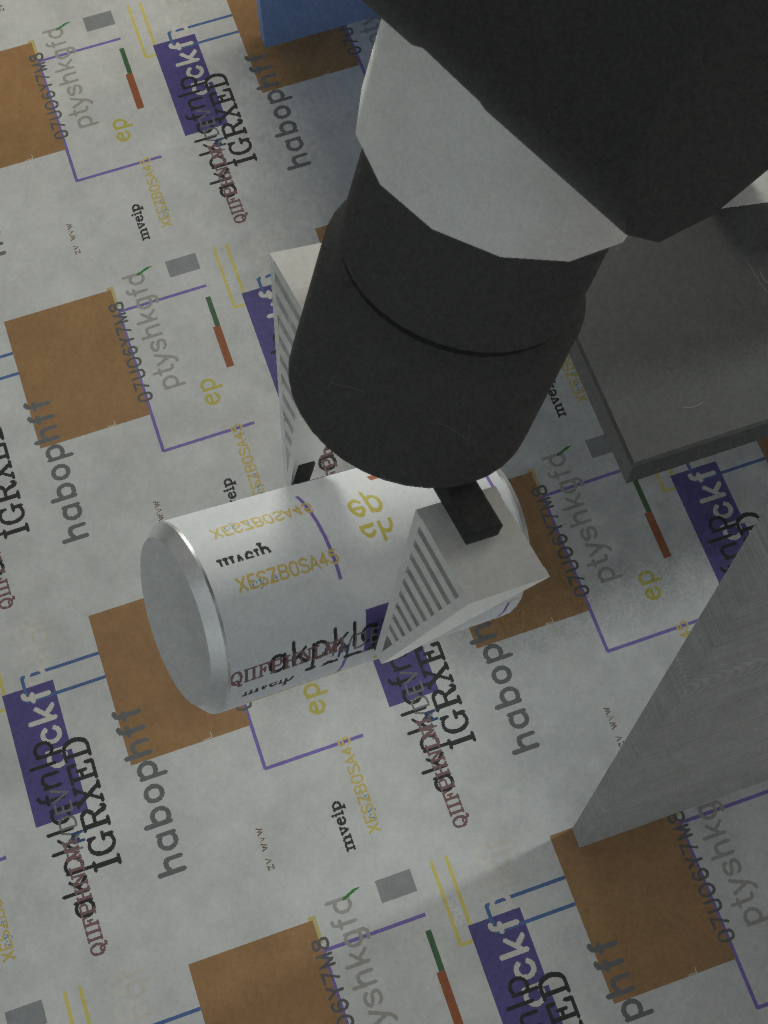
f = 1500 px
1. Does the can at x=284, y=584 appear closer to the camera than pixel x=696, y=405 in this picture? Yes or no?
yes
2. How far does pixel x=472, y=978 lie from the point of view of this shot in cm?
145.2 centimeters
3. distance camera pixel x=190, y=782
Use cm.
152.6 centimeters
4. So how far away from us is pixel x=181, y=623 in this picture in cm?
48.7 centimeters
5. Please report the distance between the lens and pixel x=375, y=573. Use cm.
49.0 centimeters
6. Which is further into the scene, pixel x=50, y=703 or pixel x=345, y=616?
pixel x=50, y=703
